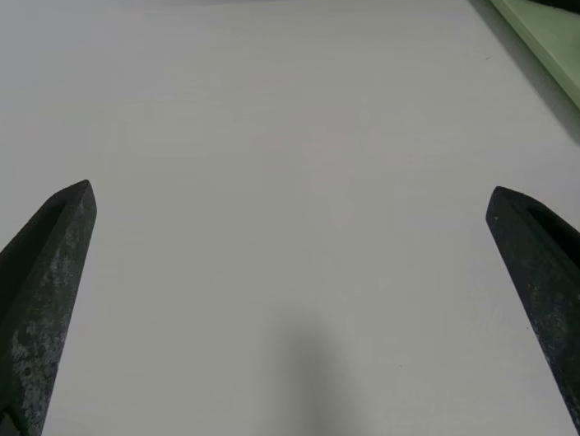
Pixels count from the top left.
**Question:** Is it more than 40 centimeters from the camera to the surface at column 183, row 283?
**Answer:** nope

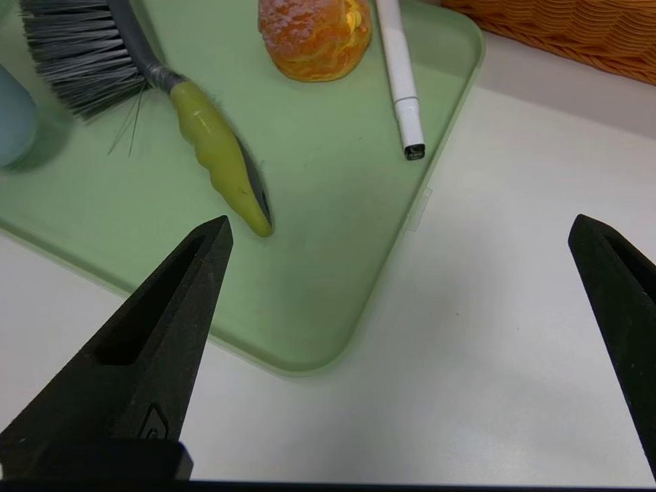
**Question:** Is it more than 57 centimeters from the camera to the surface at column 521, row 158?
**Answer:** nope

